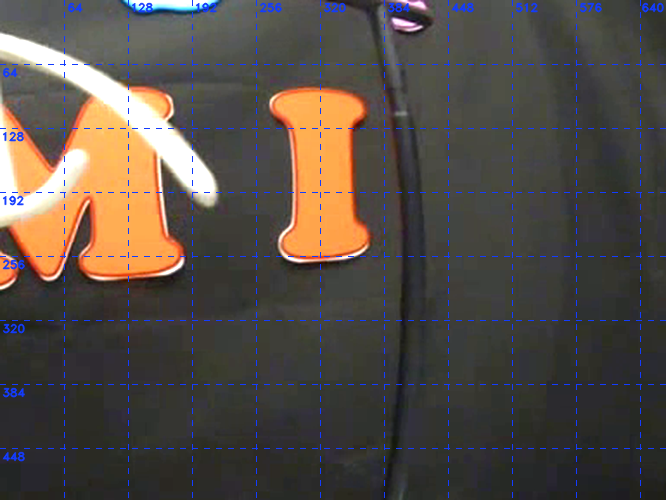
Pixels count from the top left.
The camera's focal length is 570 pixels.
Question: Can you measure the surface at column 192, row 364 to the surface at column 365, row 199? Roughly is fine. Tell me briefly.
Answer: They're about 17 inches apart.

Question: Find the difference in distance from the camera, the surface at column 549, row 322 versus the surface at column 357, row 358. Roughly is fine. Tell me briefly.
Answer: Approximately 8 inches.

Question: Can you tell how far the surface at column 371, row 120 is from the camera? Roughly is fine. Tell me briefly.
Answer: It's roughly 37 inches from the lens.

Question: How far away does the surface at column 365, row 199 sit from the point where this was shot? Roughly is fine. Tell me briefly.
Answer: Roughly 37 inches from the viewpoint.

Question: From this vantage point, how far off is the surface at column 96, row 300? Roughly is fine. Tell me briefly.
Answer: Roughly 31 inches from the viewpoint.

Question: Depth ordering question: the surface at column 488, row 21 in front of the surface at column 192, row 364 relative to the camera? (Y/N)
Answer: N

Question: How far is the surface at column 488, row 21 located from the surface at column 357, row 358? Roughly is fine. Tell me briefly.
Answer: ~33 inches

